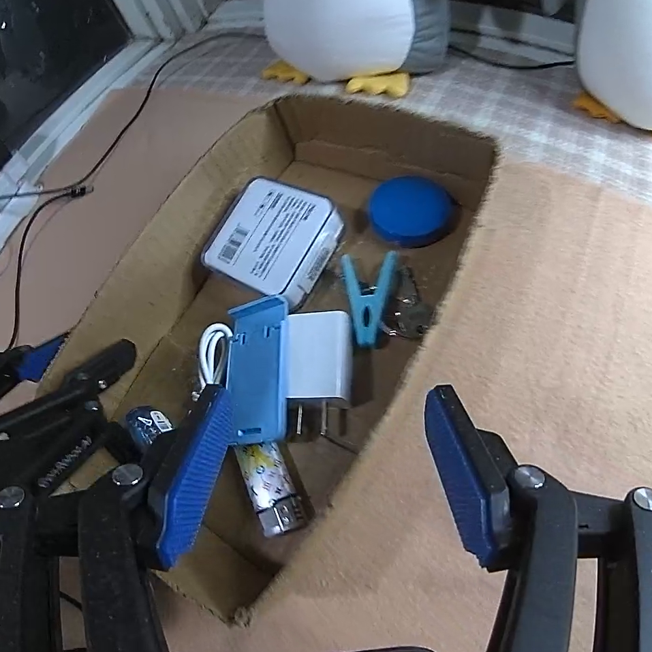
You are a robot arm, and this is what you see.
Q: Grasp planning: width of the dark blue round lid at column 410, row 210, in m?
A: 0.050 metres
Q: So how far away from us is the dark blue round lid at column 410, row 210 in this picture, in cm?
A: 24.5 centimetres
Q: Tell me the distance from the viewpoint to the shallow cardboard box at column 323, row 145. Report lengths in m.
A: 0.291 metres
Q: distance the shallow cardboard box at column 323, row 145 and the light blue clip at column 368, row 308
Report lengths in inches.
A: 5.2 inches
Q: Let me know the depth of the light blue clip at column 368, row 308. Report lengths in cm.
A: 22.5 centimetres
